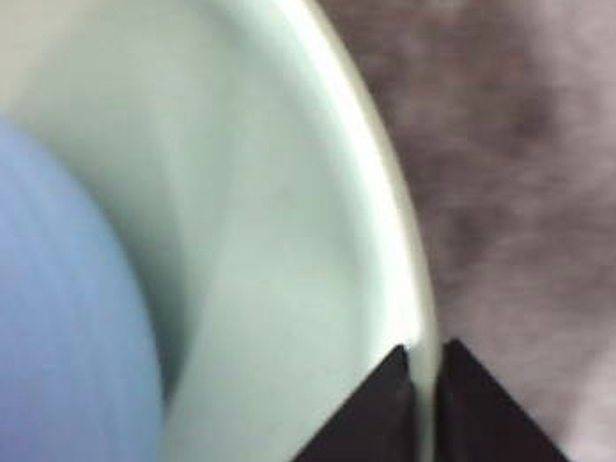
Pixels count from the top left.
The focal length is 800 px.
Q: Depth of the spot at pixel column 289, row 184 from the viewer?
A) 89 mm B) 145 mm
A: B)
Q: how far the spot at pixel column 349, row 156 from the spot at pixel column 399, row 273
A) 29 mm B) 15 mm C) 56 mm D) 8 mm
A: A)
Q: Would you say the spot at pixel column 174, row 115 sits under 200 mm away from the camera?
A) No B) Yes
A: B)
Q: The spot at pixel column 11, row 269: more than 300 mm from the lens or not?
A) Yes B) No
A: B)
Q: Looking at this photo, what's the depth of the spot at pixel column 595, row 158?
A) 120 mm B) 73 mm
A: A)
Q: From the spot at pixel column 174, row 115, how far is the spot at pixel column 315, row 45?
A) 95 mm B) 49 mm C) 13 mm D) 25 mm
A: B)
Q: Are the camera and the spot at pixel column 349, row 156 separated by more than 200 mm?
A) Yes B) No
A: B)
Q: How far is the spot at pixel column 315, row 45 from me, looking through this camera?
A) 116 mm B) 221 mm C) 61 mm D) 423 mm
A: A)
